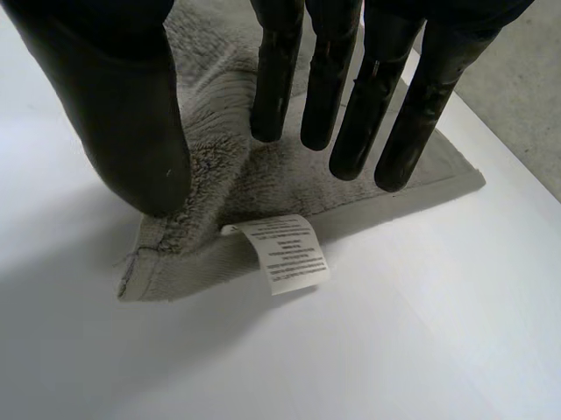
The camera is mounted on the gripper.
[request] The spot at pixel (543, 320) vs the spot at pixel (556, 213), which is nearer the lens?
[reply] the spot at pixel (543, 320)
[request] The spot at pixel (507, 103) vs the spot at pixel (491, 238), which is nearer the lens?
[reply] the spot at pixel (491, 238)
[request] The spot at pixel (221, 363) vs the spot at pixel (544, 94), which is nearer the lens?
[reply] the spot at pixel (221, 363)
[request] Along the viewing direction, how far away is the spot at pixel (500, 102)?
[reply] 597 mm
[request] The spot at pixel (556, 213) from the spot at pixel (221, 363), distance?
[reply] 583 mm
